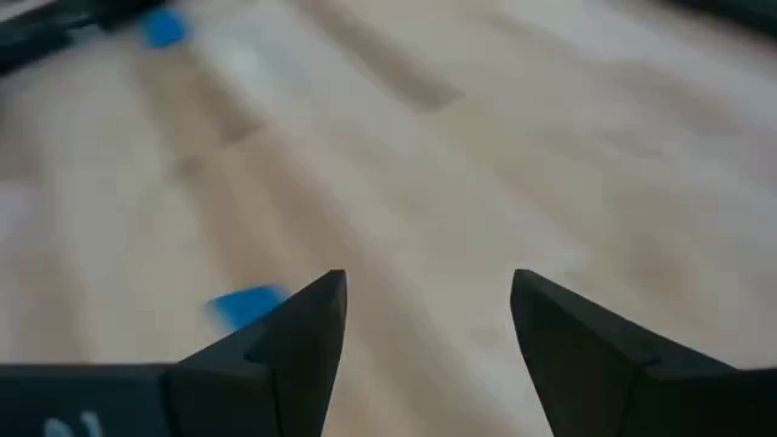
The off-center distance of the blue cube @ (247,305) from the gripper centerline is 10 centimeters left.
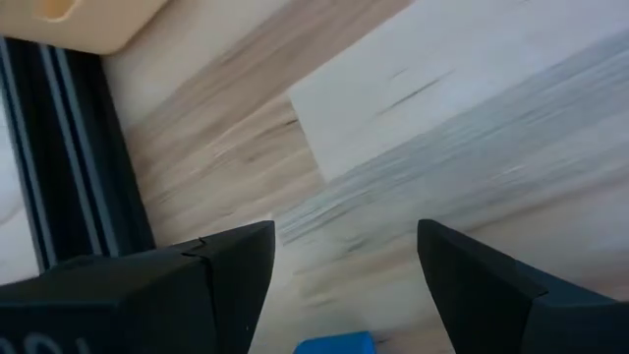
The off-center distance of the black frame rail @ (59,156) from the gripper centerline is 16 centimeters left.
